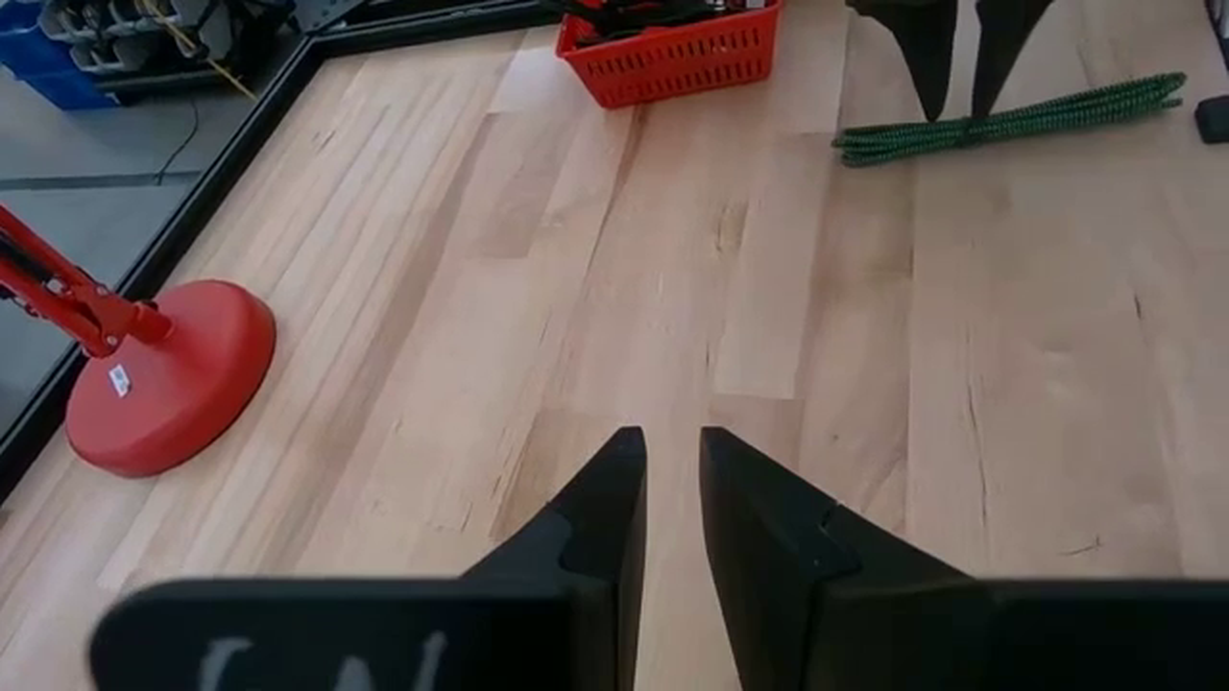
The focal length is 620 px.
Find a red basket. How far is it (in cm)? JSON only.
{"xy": [701, 56], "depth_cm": 41.8}
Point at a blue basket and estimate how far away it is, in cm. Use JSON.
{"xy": [31, 54], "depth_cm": 289.0}
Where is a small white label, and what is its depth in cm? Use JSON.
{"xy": [121, 384], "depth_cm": 42.1}
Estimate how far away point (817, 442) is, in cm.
29.0
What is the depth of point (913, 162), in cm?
36.0
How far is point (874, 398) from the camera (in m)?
0.29
